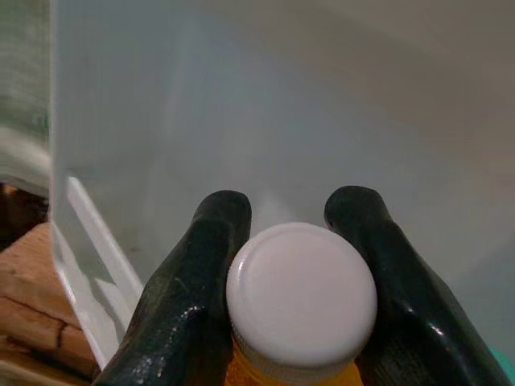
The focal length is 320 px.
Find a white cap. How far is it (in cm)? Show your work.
Position in the image: (302, 301)
Edge pixels: (231, 318), (373, 285)
Size in pixels = √((373 − 231)² + (318 − 285)²) = 146 px
Real size ≈ 2.8 cm
Depth = focal length × real size / size in pixels = 320 × 2.8 / 146 = 6.1 cm
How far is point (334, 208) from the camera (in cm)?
8.8
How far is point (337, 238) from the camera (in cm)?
6.9
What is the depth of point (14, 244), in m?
0.438
